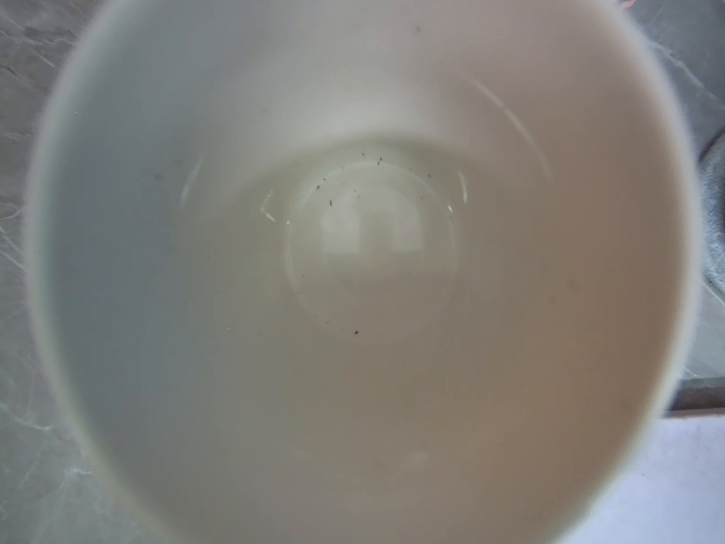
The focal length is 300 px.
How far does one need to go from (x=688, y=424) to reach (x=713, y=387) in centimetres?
2.4

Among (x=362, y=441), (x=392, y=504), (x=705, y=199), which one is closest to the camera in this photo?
(x=392, y=504)

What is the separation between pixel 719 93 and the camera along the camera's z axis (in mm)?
154

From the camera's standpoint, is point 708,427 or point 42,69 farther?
point 42,69

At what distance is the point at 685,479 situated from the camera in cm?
16.3

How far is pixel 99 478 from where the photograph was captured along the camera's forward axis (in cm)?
19.9

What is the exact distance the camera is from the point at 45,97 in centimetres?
18.8

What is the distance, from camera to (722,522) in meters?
0.163

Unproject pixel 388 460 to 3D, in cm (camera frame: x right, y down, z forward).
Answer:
(0.7, 4.4, 7.7)

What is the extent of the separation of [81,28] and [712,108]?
0.359 metres

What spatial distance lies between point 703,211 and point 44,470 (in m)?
0.409

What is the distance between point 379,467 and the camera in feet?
0.246

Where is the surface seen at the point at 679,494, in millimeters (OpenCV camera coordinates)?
(178, 117, 164)

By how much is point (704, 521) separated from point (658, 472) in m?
0.036

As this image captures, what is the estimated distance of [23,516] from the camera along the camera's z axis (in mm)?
205

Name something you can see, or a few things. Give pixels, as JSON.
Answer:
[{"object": "lavender cup", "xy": [362, 282]}]

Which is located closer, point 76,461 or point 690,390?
point 690,390

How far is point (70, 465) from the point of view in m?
0.200
